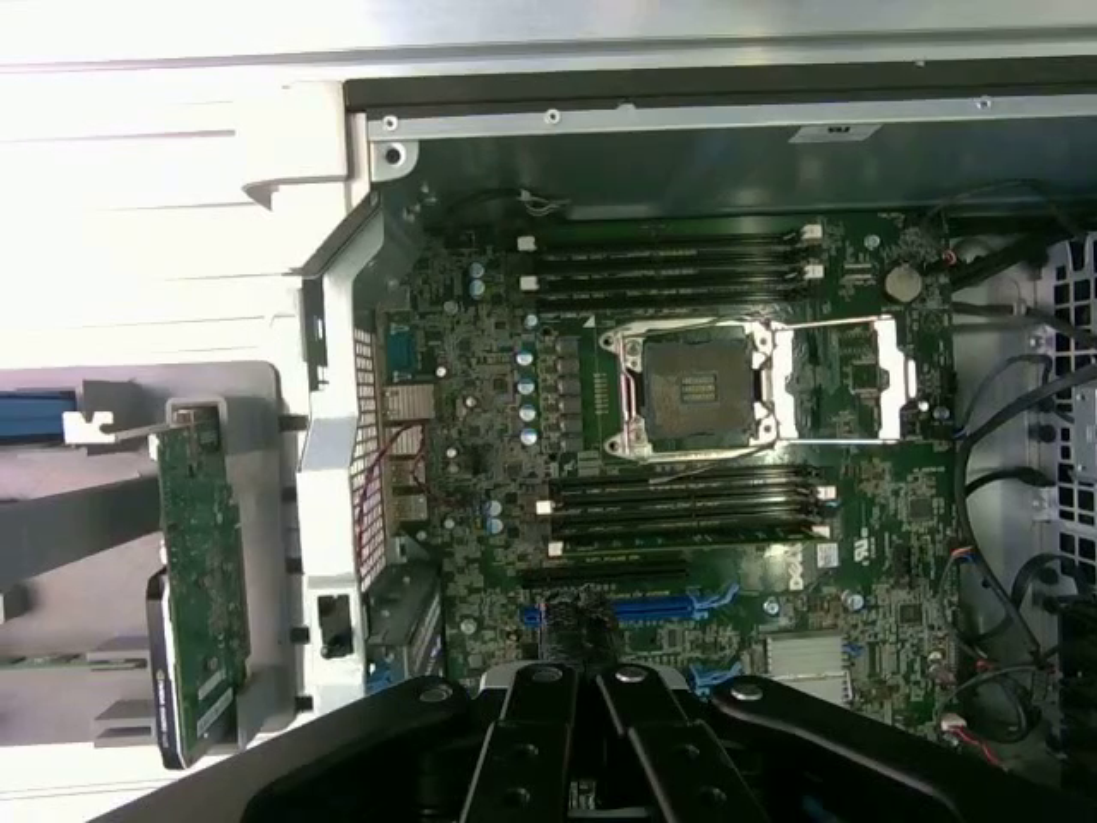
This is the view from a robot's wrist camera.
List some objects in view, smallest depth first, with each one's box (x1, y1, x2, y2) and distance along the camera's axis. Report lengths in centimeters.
- black cable: [955, 363, 1097, 665]; 30.2 cm
- green expansion card: [147, 406, 250, 770]; 30.9 cm
- black cable: [439, 187, 566, 230]; 31.3 cm
- black cable: [920, 178, 1083, 237]; 33.1 cm
- black cable: [946, 545, 1044, 664]; 35.5 cm
- black cable: [1011, 552, 1092, 607]; 36.0 cm
- green computer motherboard: [377, 214, 955, 734]; 36.1 cm
- black cable: [975, 677, 1039, 744]; 36.1 cm
- black cable: [950, 231, 1073, 291]; 37.3 cm
- black cable: [965, 466, 1056, 497]; 37.8 cm
- black cable: [953, 302, 1097, 350]; 37.9 cm

